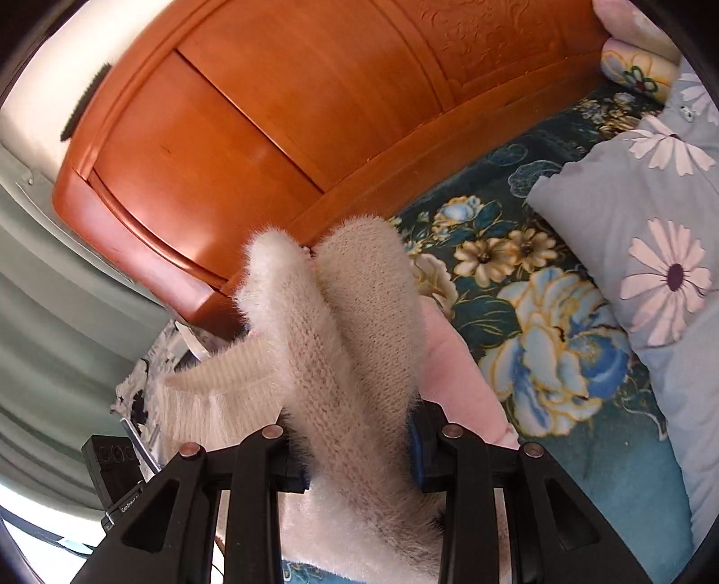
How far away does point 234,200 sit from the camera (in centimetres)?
42.8

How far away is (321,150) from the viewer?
0.43m

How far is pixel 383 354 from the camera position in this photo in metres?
0.10

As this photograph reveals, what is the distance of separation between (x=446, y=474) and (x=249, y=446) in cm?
5.9

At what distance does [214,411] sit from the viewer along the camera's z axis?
0.528ft

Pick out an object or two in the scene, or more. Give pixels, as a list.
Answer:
- grey curtain (54, 287)
- grey daisy-print pillow (638, 215)

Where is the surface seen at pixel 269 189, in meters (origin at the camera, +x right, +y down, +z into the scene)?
(-0.160, -0.214, 0.444)

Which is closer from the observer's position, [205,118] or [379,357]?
[379,357]

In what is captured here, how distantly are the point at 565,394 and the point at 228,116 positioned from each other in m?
0.57

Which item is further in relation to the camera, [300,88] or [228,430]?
[300,88]

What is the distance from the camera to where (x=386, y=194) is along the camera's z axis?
44.1 centimetres

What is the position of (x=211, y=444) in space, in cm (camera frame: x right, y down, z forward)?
(-9.9, 9.2, 15.0)

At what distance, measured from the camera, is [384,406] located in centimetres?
9.6

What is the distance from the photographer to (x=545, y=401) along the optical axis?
8.28 inches

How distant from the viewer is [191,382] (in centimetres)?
17.3

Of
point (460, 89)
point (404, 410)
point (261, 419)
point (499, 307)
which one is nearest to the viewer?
point (404, 410)

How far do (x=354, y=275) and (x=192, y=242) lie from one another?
467 mm

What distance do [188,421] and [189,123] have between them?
417mm
